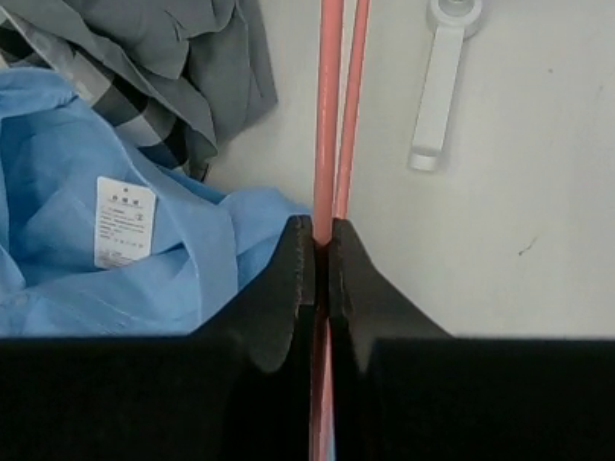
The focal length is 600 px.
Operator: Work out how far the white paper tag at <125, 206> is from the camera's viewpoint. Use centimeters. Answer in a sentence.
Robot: Along the camera's viewing axis, the white paper tag at <125, 206> is 48.5 centimeters out.
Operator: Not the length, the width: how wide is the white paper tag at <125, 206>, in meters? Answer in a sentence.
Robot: The estimated width of the white paper tag at <125, 206> is 0.049 meters.
